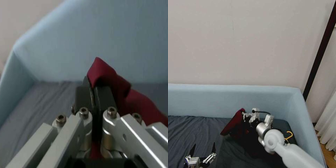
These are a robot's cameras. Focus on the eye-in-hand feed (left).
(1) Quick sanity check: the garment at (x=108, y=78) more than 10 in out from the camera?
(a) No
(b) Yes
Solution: a
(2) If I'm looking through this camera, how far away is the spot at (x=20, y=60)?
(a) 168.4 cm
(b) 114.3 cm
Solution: b
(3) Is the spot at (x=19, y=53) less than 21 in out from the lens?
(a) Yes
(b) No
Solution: b
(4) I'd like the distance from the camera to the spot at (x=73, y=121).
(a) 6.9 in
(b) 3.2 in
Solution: b
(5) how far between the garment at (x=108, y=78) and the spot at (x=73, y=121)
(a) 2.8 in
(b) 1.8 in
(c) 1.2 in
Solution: a
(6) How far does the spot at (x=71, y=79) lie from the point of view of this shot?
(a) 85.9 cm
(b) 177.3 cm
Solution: a
